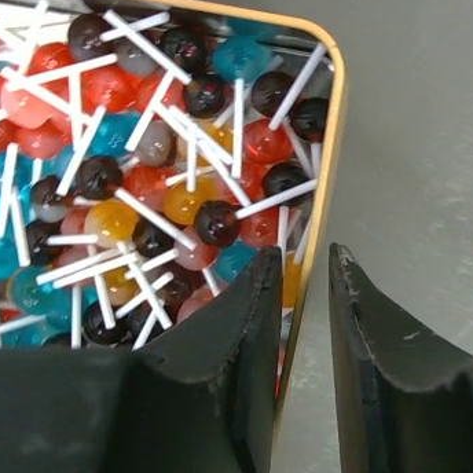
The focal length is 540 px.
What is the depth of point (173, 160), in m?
0.152
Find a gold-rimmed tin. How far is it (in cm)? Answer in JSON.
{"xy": [318, 121], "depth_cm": 14.3}
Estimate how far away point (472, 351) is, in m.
0.172
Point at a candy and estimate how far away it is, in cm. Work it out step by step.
Location: (88, 162)
Edges: (76, 178), (123, 178)
Size in the image = 123 - 76 = 47 px
True size ≈ 1.3 cm
Distance from the camera = focal length × true size / size in the image = 540 × 1.3 / 47 = 14.9 cm
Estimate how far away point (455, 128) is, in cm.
16.5
